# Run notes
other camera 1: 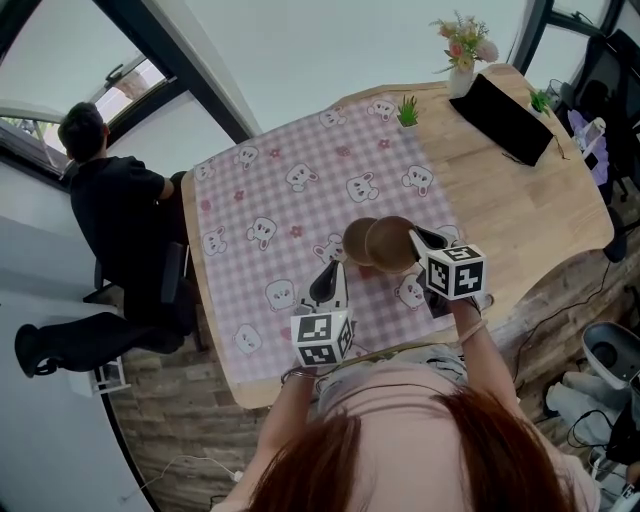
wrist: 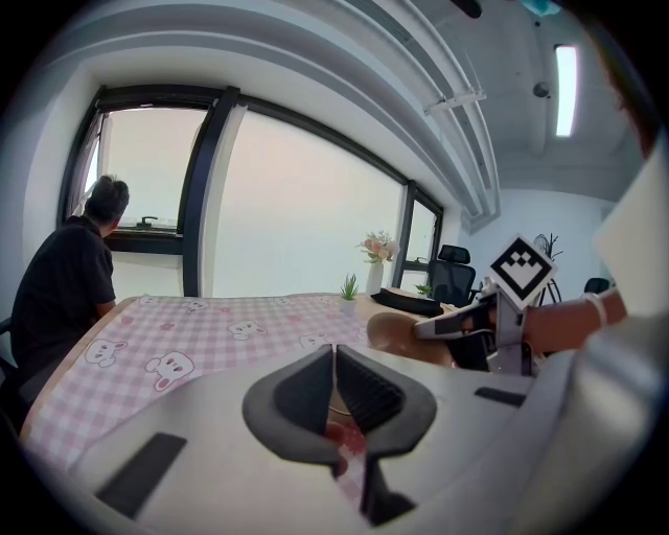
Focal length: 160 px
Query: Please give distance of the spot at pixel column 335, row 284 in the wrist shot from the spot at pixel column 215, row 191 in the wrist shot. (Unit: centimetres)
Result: 101.7 cm
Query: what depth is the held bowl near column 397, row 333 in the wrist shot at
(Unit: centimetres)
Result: 21.2 cm
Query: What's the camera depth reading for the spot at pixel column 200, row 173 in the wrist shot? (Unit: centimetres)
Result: 54.8 cm
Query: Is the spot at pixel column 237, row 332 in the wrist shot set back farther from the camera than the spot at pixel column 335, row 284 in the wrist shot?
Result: no
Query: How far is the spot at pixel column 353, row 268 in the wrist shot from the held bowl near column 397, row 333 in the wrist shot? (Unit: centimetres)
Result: 111.6 cm
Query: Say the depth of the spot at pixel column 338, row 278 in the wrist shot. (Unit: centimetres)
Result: 124.9 cm
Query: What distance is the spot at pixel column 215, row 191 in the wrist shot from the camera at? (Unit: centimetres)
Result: 69.0 cm
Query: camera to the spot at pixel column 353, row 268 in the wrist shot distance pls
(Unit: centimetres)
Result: 132.2 cm
